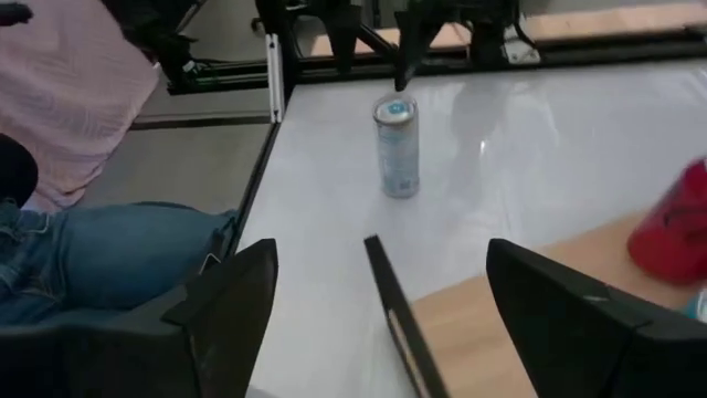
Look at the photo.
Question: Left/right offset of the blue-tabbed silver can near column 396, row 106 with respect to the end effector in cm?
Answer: Right 3.9 centimeters

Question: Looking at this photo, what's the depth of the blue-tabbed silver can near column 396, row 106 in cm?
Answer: 40.6 centimeters

